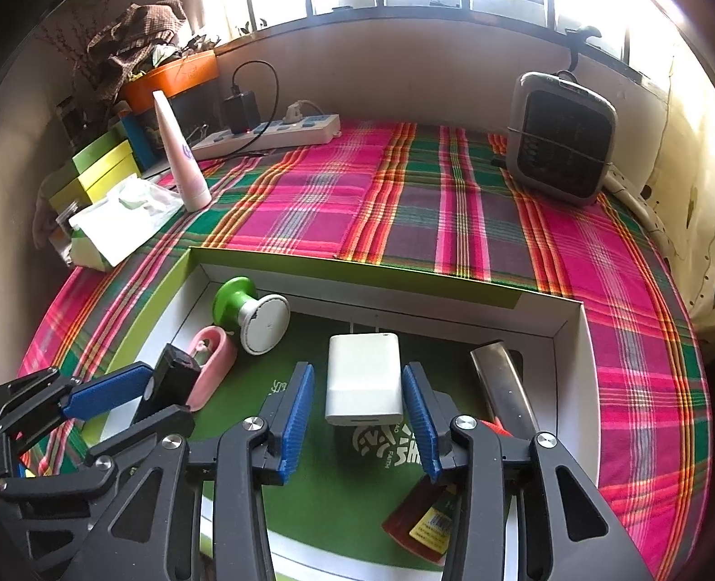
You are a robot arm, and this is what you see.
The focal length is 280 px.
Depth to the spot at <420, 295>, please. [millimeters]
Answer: 139mm
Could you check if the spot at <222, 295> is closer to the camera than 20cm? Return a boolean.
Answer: true
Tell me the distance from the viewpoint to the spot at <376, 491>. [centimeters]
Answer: 9.8cm
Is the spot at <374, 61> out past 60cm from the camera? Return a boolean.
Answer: false
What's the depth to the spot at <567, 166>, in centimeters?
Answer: 20.0cm
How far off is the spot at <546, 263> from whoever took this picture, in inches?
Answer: 7.0in
